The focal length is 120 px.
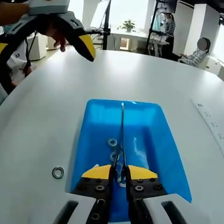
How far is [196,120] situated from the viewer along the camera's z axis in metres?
0.25

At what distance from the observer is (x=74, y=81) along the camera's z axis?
0.34 m

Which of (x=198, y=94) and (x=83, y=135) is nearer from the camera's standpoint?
(x=83, y=135)

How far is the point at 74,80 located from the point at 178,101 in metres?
0.31

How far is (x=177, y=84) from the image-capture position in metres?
0.39

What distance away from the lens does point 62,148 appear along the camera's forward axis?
0.18m

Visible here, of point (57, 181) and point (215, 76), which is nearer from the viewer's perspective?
point (57, 181)

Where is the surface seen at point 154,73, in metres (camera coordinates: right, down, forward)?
(0.167, -0.154, 0.439)

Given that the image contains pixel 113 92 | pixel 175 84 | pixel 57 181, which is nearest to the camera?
pixel 57 181

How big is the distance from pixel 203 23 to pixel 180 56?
241.7 cm

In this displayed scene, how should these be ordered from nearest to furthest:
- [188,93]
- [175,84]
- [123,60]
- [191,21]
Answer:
[188,93] → [175,84] → [123,60] → [191,21]

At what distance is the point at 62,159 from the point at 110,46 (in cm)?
249.1

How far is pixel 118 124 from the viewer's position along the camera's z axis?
217 millimetres

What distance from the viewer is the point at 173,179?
0.12 metres

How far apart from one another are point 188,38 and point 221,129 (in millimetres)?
4360

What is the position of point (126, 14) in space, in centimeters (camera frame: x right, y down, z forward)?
(37.6, -295.8, 276.0)

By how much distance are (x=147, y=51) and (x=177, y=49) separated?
2435 millimetres

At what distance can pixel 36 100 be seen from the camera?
0.26 metres

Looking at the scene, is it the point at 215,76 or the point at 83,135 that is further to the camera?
the point at 215,76

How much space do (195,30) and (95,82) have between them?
4294mm

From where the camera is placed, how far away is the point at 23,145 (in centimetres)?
16.7

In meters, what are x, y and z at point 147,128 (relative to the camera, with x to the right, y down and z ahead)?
(0.064, 0.030, 0.214)

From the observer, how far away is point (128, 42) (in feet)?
9.96
